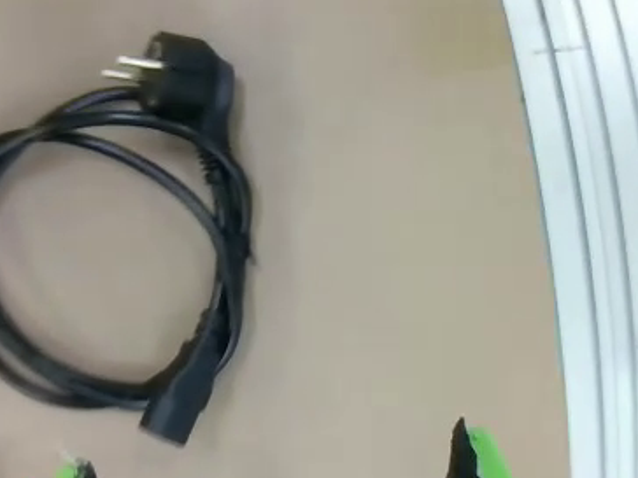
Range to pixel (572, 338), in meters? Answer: Approximately 0.441 m
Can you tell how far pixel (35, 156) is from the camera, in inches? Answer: Approximately 11.5 in
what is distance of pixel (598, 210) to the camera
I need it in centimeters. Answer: Approximately 43.5 cm
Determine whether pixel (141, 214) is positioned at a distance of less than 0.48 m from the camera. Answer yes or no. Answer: Yes
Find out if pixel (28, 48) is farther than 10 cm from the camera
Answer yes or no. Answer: Yes
